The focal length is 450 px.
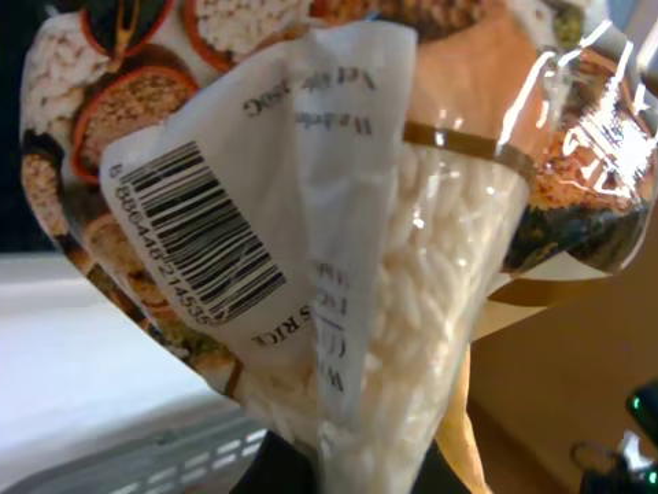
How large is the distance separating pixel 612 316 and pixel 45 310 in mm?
908

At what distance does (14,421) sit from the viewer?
466 mm

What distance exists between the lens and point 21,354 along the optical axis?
0.438 metres

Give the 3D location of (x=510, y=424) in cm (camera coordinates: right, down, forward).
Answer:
(42.4, 41.5, 100.4)

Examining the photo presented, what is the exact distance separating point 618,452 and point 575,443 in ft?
1.157

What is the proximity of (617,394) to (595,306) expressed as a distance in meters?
0.172

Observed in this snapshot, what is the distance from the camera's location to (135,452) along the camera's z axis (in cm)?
41.1

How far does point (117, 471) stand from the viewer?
1.331ft

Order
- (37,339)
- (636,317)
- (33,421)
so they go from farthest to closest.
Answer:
(636,317) → (33,421) → (37,339)

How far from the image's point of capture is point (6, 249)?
405 millimetres

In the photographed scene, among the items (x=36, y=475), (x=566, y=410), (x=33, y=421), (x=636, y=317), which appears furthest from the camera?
(x=566, y=410)

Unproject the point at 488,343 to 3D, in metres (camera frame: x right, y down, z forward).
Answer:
(0.386, 0.233, 1.047)

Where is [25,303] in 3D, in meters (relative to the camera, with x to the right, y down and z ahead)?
(-0.272, 0.051, 0.419)

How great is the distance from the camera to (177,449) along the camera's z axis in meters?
0.441

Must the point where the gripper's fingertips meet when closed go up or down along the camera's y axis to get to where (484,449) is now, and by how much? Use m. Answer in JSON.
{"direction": "down", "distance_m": 0.402}

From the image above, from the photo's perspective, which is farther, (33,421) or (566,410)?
(566,410)

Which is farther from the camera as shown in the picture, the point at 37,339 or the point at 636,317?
the point at 636,317

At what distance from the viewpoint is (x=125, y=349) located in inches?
19.73

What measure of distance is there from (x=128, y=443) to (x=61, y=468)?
0.055 m

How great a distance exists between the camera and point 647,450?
57.9 cm

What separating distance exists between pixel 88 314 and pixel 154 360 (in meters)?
0.103

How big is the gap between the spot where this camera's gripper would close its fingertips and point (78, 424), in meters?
0.531

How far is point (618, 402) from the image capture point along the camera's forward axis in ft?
2.682

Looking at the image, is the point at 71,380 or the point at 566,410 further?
the point at 566,410

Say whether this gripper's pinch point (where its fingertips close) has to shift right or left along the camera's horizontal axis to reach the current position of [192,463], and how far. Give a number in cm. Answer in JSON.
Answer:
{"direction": "left", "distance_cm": 14.5}

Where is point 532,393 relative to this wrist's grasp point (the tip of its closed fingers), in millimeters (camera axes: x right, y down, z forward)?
(451, 294, 869)

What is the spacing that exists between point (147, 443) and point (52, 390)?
0.132 m
